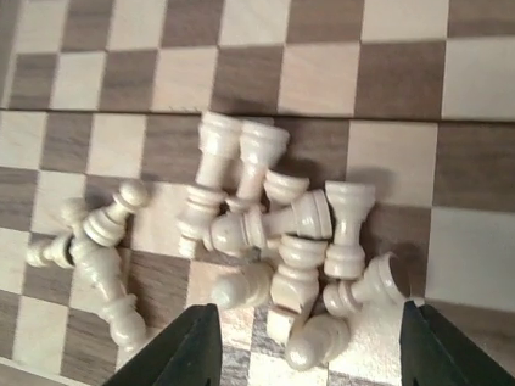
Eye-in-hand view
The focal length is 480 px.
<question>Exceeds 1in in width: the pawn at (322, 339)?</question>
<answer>Nope</answer>
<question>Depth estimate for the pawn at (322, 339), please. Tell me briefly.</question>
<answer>It's about 6.0in away.</answer>
